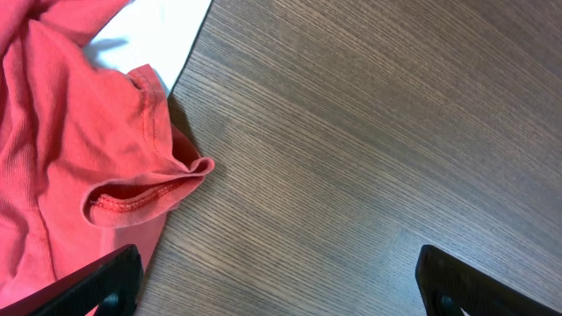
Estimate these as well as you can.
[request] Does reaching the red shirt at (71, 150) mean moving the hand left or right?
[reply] Left
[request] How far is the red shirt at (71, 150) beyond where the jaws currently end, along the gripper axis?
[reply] Approximately 85 millimetres
